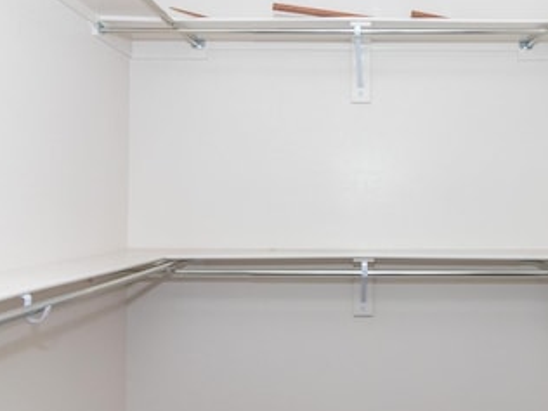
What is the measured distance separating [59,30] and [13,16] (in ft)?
0.86

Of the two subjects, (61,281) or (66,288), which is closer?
(61,281)

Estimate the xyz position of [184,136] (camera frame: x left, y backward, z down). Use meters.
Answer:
(0.42, -2.64, -0.34)

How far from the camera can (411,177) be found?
8.04 ft

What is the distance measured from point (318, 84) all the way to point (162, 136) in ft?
2.66

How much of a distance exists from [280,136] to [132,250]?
882mm

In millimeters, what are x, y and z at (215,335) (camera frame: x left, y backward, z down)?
(262, -2624, 639)

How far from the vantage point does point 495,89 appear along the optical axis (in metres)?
2.37

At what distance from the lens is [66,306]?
2.21 metres

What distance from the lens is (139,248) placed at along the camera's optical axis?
2.64 metres

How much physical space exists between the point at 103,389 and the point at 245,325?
67cm

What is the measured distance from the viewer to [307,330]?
2.55m

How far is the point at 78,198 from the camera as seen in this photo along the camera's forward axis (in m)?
2.26

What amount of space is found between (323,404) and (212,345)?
619 mm

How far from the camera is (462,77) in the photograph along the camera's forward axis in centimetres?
240

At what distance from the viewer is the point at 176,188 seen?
8.70 feet

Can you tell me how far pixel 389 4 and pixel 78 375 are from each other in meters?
2.13

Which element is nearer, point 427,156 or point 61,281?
point 61,281

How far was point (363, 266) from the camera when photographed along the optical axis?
7.23 feet

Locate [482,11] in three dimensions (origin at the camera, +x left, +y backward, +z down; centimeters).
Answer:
(-101, -232, -94)

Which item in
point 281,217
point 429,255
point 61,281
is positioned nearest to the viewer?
point 61,281

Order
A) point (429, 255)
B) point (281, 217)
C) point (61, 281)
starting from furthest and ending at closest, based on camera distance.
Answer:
point (281, 217) → point (429, 255) → point (61, 281)

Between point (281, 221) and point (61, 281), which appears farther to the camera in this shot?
point (281, 221)
